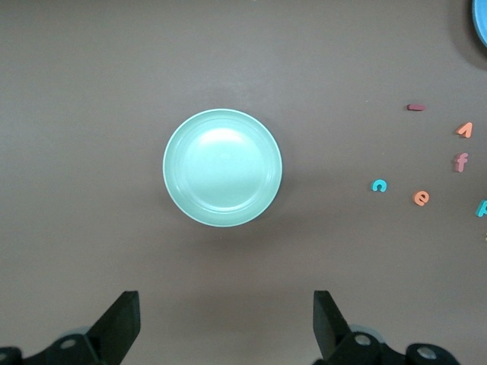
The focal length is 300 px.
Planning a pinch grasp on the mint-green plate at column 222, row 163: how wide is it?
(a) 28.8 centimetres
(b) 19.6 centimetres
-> b
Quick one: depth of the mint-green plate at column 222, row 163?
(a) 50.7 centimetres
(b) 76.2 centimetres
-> a
